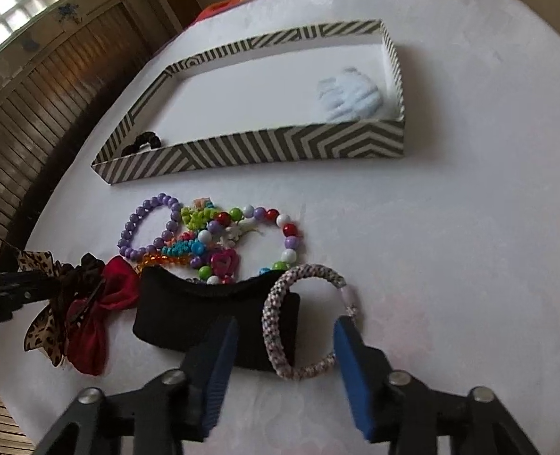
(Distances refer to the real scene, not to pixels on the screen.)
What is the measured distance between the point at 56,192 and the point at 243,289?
0.432 m

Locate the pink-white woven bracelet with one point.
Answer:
[309,322]

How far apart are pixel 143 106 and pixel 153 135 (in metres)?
0.095

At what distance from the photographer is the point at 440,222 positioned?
6.41 inches

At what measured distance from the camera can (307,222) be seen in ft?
0.630

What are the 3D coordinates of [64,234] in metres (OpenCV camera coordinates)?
(-0.278, 0.004, 0.298)

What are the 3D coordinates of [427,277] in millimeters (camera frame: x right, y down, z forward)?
(84, 28, 148)

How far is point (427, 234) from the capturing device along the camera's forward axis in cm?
16.2

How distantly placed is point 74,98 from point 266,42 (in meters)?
0.458

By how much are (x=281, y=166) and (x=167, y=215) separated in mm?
107

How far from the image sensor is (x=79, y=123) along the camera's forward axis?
0.504 m

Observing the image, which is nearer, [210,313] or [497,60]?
[210,313]

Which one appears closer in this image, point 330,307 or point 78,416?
point 78,416

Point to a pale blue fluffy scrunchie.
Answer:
(350, 101)

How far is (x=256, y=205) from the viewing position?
0.213 metres

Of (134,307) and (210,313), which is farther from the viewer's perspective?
(134,307)

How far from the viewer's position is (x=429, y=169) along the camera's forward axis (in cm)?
18.5

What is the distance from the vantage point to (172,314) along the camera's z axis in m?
0.153

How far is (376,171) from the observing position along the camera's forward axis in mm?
198
